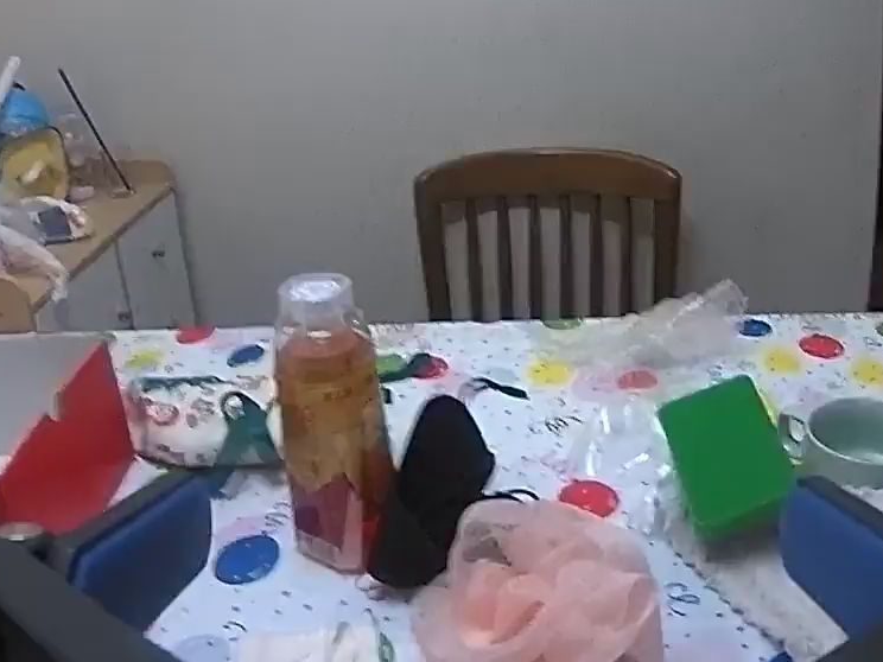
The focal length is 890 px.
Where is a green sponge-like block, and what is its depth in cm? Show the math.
Position in the image: (729, 451)
Opposite edges: (677, 476), (778, 438)
Size in pixels = sqrt((778 - 677)^2 + (476 - 438)^2) = 108 px
Real size ≈ 6.6 cm
Depth = focal length * real size / size in pixels = 890 * 6.6 / 108 = 54.4 cm
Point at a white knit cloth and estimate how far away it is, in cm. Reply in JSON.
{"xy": [758, 589], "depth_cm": 48.1}
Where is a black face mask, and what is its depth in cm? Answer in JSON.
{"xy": [431, 498], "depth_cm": 52.4}
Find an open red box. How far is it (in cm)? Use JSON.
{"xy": [70, 428], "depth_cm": 54.2}
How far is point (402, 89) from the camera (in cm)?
142.5
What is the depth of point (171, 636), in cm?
46.1
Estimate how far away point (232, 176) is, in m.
1.459
